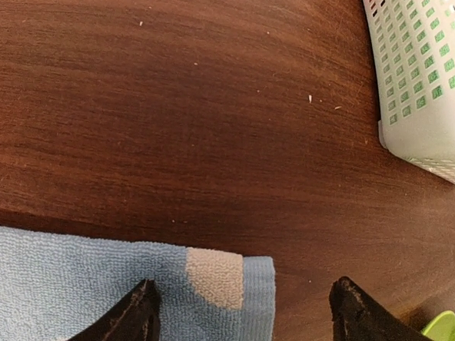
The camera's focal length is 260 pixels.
[request] Determine, in the wrist camera frame, whether the TCP must shift up or down to point straight at the white slatted plastic basket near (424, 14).
[reply] Move up in the image.
[request] Straight-line distance, gripper fingertips to the towel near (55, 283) (centimetres)?
[reply] Close to 7.7 cm.
[request] Along the approach axis only, how far from the fingertips to the white slatted plastic basket (centimetres)?
[reply] 8.4 cm along the approach axis.
